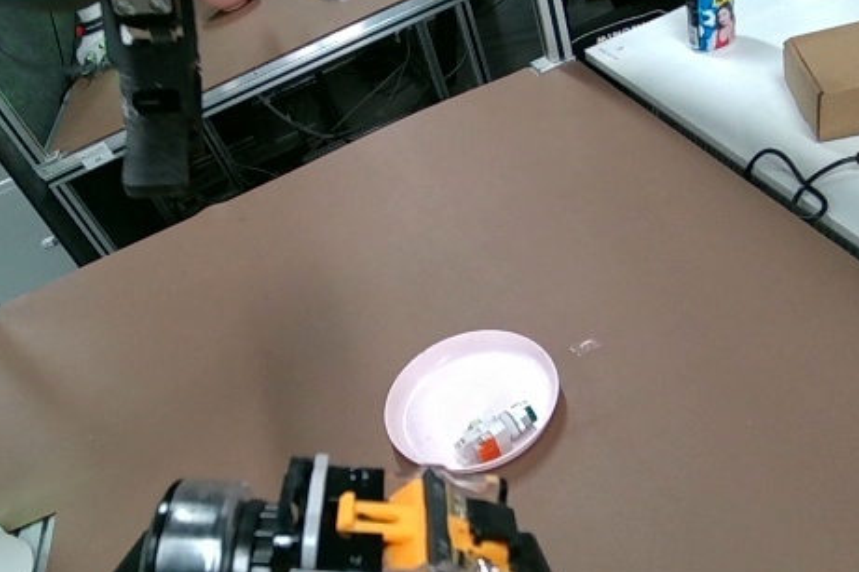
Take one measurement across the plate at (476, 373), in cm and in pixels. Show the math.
Real size: about 18.0 cm
Edges: (386, 401), (556, 401)
Apparent size = 556 - 386 = 170 px
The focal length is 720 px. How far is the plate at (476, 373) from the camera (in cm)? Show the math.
Depth = focal length * real size / apparent size = 720 * 18.0 / 170 = 76.2 cm
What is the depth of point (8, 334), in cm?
124.4
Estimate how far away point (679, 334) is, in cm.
74.3
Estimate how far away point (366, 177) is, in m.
1.22
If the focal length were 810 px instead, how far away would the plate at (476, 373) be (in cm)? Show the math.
Depth = focal length * real size / apparent size = 810 * 18.0 / 170 = 85.8 cm
